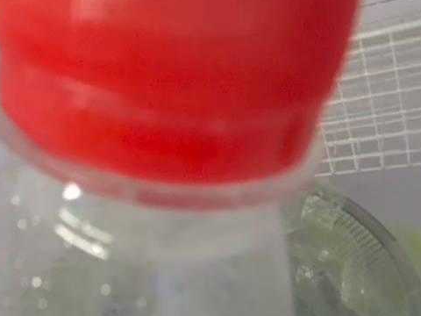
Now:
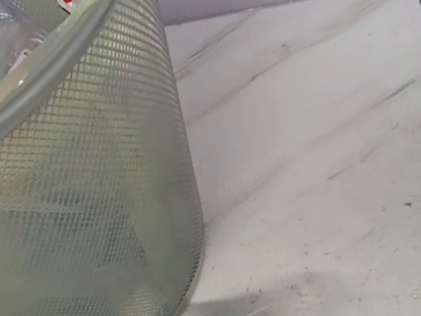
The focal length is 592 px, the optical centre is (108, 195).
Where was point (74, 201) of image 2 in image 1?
out of view
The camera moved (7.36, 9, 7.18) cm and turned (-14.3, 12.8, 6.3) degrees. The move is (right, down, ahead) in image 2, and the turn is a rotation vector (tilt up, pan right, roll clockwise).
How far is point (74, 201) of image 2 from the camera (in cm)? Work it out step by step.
In image 1: out of view, so can't triangulate
Estimated depth ≈ 26.9 cm
